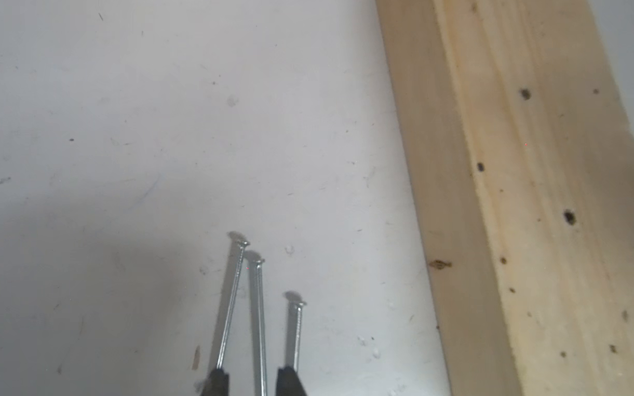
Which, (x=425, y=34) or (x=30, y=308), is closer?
(x=30, y=308)

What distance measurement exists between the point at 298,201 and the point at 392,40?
0.300ft

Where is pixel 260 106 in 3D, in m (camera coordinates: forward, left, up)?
(0.165, 0.028, 0.041)

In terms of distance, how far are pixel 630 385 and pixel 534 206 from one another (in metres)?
0.063

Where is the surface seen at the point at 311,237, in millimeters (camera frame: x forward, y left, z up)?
(161, 4, -17)

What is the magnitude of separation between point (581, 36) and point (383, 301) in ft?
0.458

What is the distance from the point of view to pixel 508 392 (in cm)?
13.9

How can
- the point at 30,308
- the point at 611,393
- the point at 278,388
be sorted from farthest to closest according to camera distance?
the point at 611,393 > the point at 30,308 > the point at 278,388

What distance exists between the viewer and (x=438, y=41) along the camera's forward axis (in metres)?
0.154

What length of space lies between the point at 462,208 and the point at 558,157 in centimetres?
4.3

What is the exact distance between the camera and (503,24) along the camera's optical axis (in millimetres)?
165

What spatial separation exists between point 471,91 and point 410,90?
0.030m

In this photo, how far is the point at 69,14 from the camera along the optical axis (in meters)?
0.144

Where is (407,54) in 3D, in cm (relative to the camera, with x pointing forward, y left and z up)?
(17.5, -4.1, 6.4)

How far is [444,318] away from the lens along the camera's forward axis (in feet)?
0.547

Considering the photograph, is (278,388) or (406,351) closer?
(278,388)

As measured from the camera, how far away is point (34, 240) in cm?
12.4

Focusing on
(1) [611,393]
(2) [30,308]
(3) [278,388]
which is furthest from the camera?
(1) [611,393]

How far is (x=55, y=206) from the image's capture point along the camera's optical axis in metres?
0.128

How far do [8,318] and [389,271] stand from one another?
6.27 inches

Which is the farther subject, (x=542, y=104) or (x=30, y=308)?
(x=542, y=104)

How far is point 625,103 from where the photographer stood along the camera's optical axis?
23.7 centimetres

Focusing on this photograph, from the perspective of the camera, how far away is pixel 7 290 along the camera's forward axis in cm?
11.7
